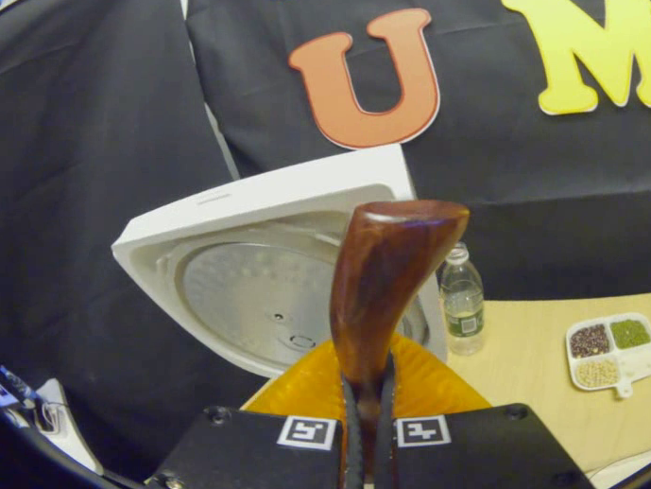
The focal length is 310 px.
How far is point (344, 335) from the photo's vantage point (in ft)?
0.31

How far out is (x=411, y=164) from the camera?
54.0cm

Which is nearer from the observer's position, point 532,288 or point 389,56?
point 389,56

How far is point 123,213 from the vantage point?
0.79 meters

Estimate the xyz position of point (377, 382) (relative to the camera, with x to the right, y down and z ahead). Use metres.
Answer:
(0.017, 0.059, 0.102)

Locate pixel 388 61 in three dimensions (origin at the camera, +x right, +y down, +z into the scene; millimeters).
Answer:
(107, -378, 454)

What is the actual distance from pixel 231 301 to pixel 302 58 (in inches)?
21.05

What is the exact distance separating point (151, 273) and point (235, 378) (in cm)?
99.1

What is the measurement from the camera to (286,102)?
1.795 ft

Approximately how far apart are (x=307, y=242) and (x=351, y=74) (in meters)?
0.49

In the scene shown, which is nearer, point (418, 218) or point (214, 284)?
point (418, 218)

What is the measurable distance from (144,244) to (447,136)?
514mm

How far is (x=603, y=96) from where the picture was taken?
0.965ft

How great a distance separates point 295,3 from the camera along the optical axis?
1.395 ft

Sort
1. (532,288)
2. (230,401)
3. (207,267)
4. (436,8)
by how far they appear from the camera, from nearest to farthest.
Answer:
1. (207,267)
2. (436,8)
3. (532,288)
4. (230,401)

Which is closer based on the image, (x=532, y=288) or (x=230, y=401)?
(x=532, y=288)

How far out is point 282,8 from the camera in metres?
0.44

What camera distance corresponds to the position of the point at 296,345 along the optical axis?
0.24 m

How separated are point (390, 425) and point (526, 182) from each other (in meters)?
0.55

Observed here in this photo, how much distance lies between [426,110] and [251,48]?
0.40 meters

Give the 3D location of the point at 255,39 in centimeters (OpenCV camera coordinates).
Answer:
(-16.7, -47.7, 48.7)

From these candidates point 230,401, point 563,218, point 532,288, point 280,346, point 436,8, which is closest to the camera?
point 280,346

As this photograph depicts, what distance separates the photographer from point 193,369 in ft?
2.93
